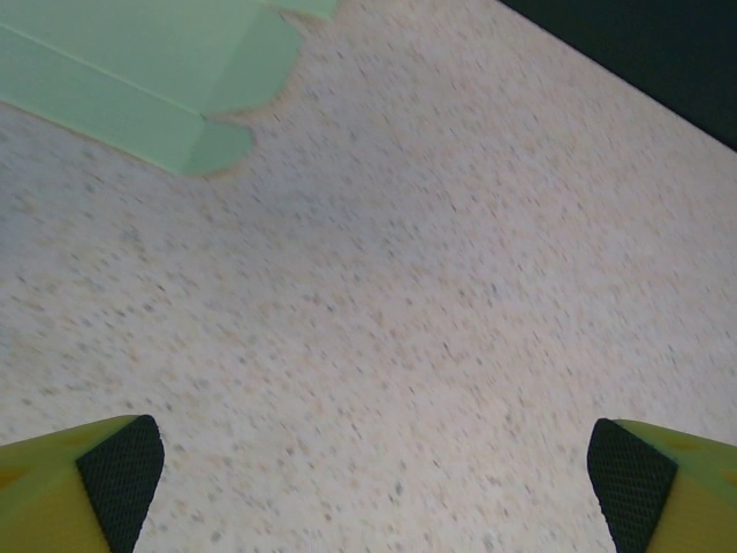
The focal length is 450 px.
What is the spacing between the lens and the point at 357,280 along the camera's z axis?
0.27 meters

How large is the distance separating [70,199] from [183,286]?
7.0cm

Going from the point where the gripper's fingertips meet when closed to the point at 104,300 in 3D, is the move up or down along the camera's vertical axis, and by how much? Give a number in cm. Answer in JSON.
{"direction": "up", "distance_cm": 2.2}

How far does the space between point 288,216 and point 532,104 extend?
0.24m

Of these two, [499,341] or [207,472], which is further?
[499,341]

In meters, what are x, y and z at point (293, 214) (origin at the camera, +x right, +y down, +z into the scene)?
(-0.045, -0.036, 0.266)

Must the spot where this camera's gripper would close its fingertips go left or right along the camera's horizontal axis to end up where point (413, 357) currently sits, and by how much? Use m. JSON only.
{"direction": "right", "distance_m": 0.026}

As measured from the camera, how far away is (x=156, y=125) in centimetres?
24.7

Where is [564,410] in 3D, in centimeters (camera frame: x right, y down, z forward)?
(13.2, 9.0, 29.9)

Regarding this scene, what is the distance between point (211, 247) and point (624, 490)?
216 mm

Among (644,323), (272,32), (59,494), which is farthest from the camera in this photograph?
(644,323)

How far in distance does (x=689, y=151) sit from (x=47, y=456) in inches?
21.54

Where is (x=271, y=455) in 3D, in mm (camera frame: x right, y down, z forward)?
(-49, 91, 225)

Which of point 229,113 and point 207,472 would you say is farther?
point 229,113

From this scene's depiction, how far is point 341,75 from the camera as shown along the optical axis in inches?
12.13

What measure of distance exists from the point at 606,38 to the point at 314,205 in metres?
0.33

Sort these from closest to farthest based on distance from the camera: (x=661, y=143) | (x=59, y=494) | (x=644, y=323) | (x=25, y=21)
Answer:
(x=59, y=494) < (x=25, y=21) < (x=644, y=323) < (x=661, y=143)

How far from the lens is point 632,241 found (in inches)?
14.68

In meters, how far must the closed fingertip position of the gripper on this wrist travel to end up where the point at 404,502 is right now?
0.17

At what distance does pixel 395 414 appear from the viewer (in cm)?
25.5

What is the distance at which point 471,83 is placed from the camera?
1.160ft

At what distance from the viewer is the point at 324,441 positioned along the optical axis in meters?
0.24

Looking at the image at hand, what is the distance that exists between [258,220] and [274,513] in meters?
0.15

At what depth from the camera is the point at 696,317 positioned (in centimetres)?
37.6

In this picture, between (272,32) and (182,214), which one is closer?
(182,214)

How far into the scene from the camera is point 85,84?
0.24 metres

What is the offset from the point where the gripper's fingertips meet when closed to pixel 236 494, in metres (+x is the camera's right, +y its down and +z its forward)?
(-0.065, 0.071, 0.121)
